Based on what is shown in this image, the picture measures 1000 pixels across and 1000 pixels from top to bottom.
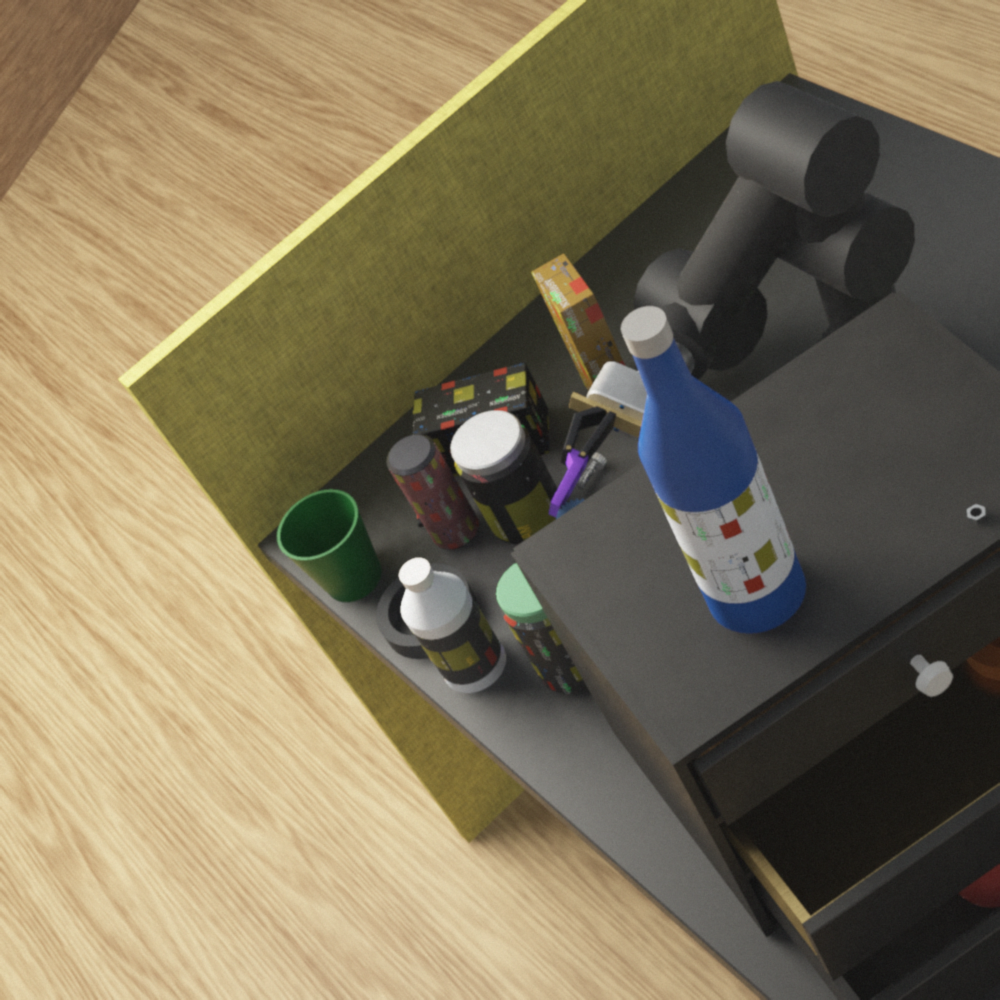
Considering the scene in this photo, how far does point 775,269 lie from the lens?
200.9 cm

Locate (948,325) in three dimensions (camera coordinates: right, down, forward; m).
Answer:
(0.460, -0.179, 1.870)

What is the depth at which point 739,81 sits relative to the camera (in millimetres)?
2165

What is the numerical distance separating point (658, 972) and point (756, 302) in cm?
92.0

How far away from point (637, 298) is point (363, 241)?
29.8 centimetres

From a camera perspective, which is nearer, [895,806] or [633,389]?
[895,806]

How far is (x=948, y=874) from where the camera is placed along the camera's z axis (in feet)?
4.434

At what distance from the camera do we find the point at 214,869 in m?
2.638

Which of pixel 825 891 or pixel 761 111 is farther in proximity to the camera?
pixel 761 111

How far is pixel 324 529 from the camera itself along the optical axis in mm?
1930

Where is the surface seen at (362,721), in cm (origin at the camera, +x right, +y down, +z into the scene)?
(-20.5, 33.0, 271.3)

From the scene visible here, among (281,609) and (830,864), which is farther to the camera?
(281,609)

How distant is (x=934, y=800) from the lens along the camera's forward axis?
1429mm

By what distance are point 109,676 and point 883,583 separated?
1.861 meters

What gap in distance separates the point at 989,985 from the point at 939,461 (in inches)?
16.04

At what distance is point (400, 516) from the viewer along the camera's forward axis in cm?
197.4

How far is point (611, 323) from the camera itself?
6.715ft

